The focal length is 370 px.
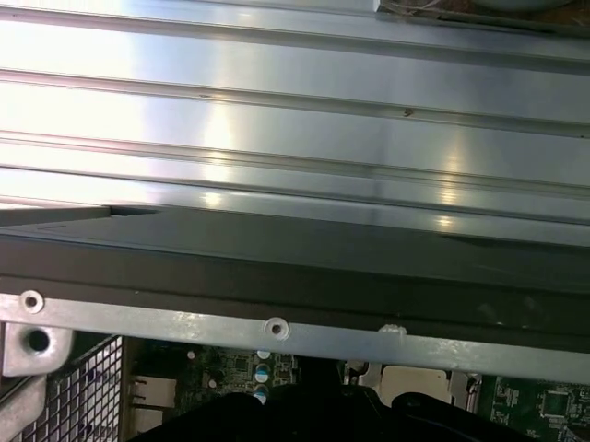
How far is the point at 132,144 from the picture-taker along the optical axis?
242 mm

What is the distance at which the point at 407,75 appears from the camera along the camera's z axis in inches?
9.30

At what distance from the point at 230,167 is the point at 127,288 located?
7.06 inches

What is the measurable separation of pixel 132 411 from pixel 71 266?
0.17 metres

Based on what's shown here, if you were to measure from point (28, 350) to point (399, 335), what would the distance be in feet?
0.25

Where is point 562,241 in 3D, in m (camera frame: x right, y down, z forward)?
(0.185, 0.011, 0.248)

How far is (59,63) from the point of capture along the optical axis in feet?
0.77

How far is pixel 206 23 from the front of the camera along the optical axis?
233 millimetres

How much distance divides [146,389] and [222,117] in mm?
170

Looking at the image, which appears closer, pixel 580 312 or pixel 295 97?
pixel 580 312

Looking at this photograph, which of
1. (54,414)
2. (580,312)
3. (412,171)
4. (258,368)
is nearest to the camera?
(580,312)

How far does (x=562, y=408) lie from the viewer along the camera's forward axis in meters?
0.23

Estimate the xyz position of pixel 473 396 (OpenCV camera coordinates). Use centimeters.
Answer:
(11.0, 10.4, 22.0)

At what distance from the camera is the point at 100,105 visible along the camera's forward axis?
23.9cm

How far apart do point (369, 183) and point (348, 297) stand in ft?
0.60

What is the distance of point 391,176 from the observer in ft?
0.80

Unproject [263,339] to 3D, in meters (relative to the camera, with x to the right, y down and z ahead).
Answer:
(-0.006, 0.023, 0.073)

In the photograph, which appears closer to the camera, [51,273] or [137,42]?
[51,273]

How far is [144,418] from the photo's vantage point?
0.664ft

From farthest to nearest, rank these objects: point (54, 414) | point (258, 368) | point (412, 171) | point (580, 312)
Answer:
point (412, 171)
point (258, 368)
point (54, 414)
point (580, 312)

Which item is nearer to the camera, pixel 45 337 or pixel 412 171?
pixel 45 337

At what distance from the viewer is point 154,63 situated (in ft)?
0.77

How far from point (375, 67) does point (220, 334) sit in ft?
0.71
